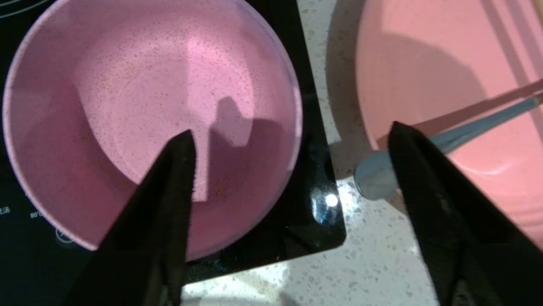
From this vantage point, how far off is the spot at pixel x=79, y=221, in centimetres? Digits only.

14.8

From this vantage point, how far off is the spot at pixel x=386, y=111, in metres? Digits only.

0.199

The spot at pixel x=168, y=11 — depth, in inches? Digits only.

6.6

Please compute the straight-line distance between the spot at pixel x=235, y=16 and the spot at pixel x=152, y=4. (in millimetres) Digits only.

39

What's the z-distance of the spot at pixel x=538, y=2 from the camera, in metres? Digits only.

0.210

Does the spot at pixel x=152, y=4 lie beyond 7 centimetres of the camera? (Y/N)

Y

